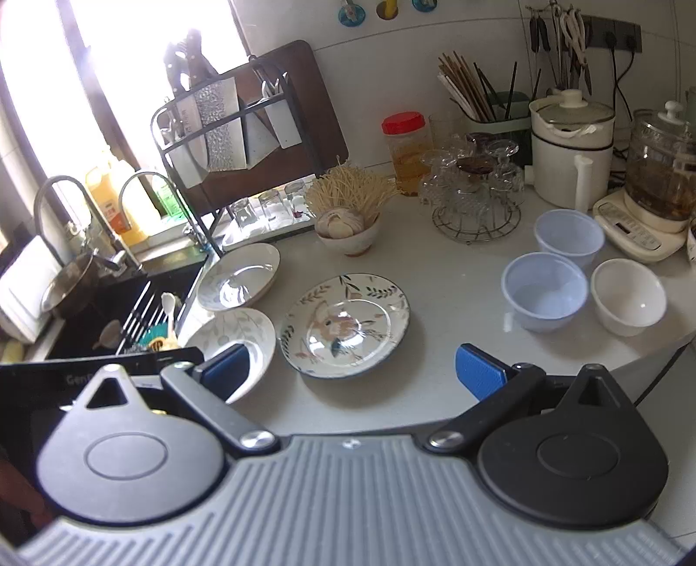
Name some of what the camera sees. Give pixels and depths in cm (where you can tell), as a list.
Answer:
- white bowl (629,296): 33.5 cm
- kettle (653,183)
- white leaf-print plate (237,335): 49.8 cm
- flowered plate (346,325): 45.6 cm

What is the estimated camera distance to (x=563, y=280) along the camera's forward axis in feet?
1.25

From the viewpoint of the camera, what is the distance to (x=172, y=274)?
2.547 ft

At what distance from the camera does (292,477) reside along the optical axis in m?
0.05

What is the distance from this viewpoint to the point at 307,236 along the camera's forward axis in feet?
2.21

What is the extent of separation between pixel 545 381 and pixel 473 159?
17.97 inches

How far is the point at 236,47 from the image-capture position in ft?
1.86

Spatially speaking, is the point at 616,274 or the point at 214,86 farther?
the point at 214,86

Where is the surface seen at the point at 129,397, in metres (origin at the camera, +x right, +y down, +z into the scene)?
(-0.055, 0.031, 0.061)

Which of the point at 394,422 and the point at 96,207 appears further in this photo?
the point at 96,207

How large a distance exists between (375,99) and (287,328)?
0.52 m

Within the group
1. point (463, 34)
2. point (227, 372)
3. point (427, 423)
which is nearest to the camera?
point (227, 372)

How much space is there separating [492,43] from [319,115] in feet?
1.40

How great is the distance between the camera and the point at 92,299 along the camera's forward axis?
0.83 meters

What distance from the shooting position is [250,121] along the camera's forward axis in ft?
1.78

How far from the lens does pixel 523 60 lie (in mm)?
548

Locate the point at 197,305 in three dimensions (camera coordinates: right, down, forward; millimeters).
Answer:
(-319, 73, 609)

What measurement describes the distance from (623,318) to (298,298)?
50.9 cm
